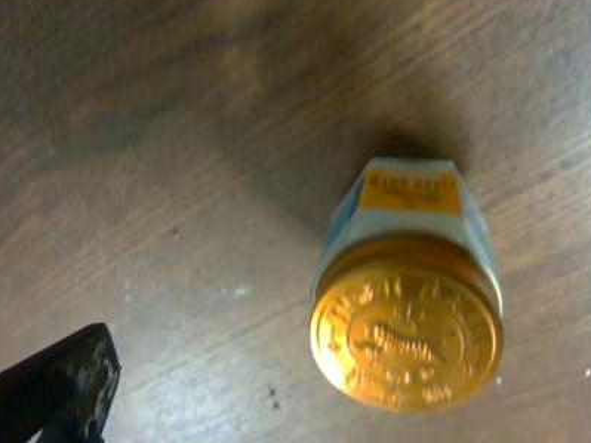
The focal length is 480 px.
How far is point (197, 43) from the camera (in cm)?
13.0
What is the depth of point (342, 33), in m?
0.124
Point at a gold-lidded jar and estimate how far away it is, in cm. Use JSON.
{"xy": [405, 334], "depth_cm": 9.3}
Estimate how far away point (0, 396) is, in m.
0.065
